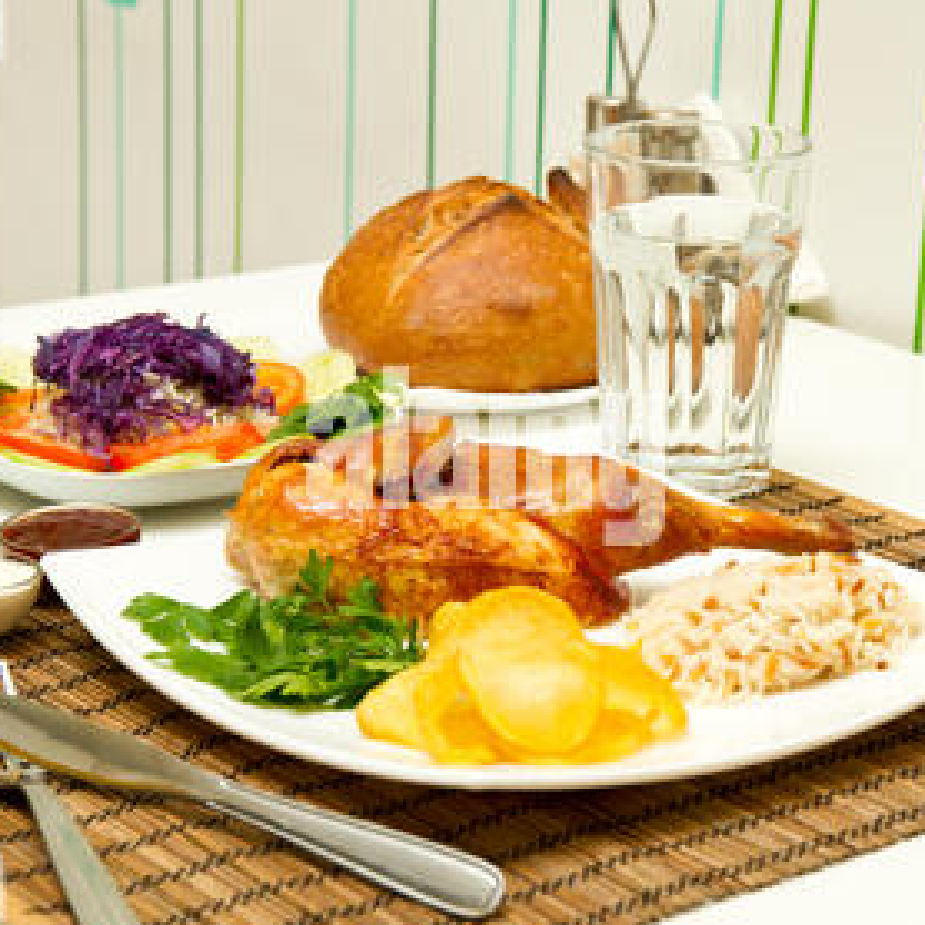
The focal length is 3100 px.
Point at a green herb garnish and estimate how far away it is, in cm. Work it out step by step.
Position in the image: (284, 643)
Edge pixels: (124, 613), (420, 650)
Size in the image = sqrt((420 - 124)^2 + (650 - 613)^2) = 298 px
Real size ≈ 8.9 cm
Depth = focal length * real size / size in the image = 3100 * 8.9 / 298 = 92.6 cm
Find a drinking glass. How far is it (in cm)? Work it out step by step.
Position in the image: (693, 291)
Edge pixels: (693, 484), (697, 118)
Size in the image = sqrt((697 - 693)^2 + (484 - 118)^2) = 366 px
Real size ≈ 13.5 cm
Depth = focal length * real size / size in the image = 3100 * 13.5 / 366 = 114.3 cm
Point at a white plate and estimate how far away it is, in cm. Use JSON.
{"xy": [693, 753], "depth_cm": 86.9}
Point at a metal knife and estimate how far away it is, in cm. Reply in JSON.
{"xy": [244, 803], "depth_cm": 84.8}
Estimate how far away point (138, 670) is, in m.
0.914
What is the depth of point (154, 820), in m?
0.861
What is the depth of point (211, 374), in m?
1.140
